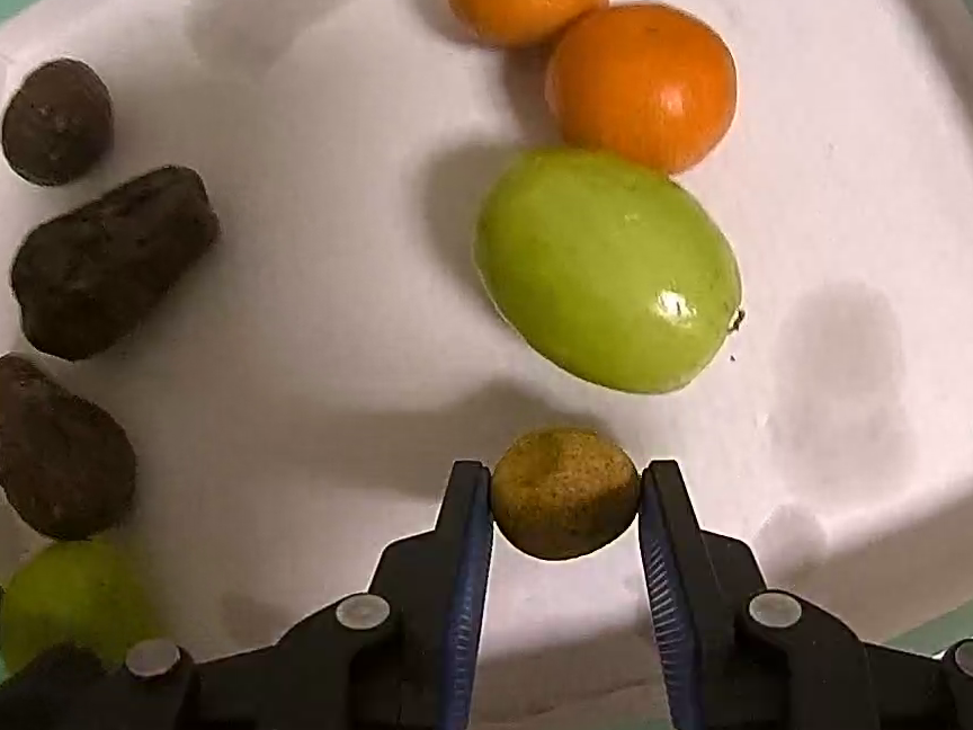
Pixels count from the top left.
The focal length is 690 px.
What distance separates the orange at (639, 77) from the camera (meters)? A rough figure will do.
about 0.12m

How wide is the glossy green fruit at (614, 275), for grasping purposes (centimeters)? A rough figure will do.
about 5cm

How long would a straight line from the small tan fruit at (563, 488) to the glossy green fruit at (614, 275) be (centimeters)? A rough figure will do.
about 4cm

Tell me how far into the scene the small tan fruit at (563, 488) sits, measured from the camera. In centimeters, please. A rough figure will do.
about 11cm

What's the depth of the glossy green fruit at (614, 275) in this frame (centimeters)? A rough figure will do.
about 11cm

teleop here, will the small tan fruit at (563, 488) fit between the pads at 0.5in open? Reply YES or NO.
NO

